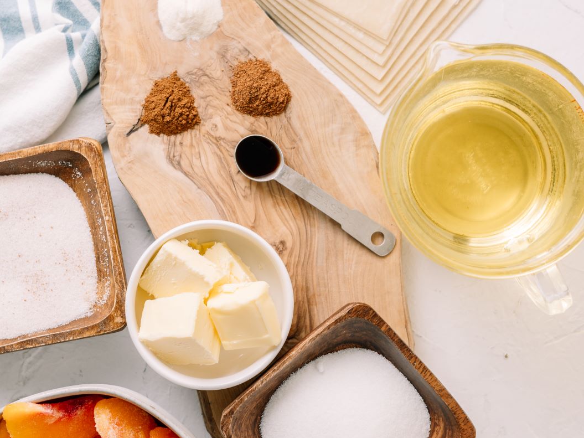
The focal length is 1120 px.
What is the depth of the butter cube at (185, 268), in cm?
61.2
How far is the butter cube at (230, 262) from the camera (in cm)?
62.5
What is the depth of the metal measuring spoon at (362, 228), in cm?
64.5
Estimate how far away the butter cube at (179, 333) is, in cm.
59.5
